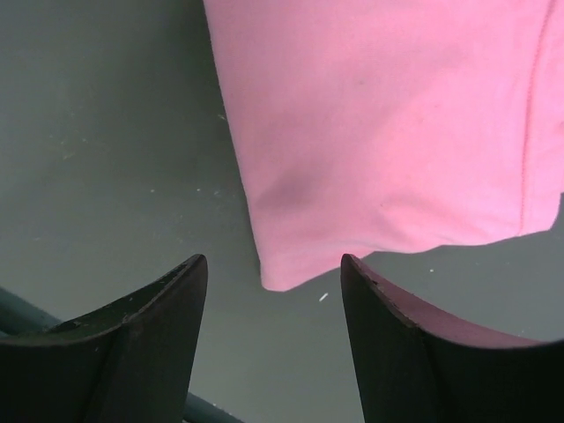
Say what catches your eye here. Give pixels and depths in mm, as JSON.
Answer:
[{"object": "salmon-pink t-shirt", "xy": [379, 132], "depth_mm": 176}]

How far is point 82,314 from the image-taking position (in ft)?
0.642

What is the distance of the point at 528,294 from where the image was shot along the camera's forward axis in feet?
1.049

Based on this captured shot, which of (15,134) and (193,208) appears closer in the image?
(15,134)

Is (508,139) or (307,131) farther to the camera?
(508,139)

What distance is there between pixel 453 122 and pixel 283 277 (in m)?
0.128

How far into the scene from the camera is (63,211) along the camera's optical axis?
16.8 cm

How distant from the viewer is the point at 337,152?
6.84 inches

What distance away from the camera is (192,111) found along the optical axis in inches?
6.53

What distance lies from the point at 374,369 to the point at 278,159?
0.104 metres

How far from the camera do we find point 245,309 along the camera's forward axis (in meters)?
0.229

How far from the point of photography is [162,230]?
0.188 meters

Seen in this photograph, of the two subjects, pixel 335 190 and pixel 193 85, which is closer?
pixel 193 85

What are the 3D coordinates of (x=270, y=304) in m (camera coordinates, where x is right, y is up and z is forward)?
(-0.007, -0.061, 0.233)

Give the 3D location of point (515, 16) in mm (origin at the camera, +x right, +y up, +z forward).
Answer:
(118, 100, 173)

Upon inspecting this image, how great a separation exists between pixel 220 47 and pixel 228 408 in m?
0.255

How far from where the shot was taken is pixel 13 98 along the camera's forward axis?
143mm

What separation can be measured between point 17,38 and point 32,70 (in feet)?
0.038
